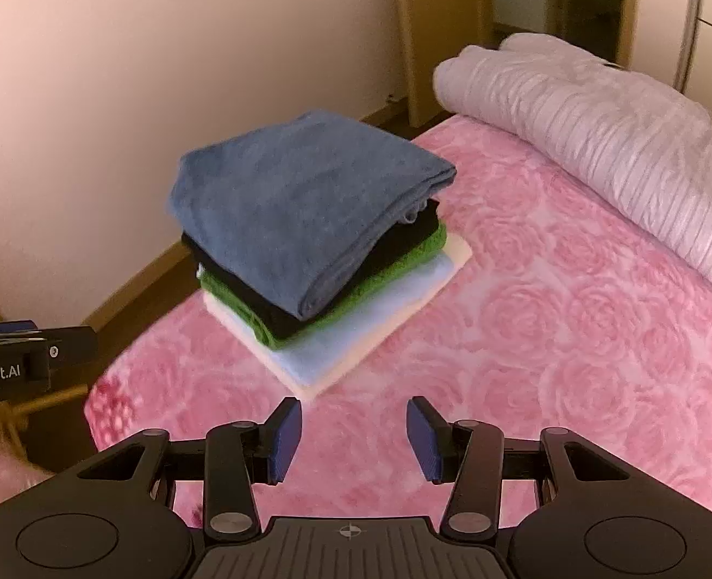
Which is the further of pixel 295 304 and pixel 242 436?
pixel 295 304

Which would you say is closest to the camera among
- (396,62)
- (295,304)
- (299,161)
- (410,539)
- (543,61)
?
(410,539)

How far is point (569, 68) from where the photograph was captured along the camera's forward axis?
2.573ft

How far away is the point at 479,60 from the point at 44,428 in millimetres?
1754

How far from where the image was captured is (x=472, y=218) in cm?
65.6

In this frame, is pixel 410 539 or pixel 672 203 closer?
pixel 410 539

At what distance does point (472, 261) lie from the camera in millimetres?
604

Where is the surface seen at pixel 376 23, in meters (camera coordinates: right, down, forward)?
(0.095, -1.184, 1.522)

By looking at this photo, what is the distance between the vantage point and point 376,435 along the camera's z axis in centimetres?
45.6

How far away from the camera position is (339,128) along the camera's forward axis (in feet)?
1.562

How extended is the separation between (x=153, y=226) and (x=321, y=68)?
91.6cm

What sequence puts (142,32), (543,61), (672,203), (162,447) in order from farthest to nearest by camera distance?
(142,32)
(543,61)
(672,203)
(162,447)

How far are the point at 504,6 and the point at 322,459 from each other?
141.69 inches

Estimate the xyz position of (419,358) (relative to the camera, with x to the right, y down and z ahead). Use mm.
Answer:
(82, 88, 515)

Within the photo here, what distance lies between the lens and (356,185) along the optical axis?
0.406 m

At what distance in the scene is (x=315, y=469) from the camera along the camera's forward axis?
43.2 centimetres

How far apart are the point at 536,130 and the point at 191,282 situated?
1.244m

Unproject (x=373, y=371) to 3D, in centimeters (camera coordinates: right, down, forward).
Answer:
(2.2, 10.4, 50.7)

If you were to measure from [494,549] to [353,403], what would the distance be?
445mm

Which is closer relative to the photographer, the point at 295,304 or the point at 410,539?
the point at 410,539

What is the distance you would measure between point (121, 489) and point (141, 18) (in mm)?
1356

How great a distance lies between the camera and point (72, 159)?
0.989 meters

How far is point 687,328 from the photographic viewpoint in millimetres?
479
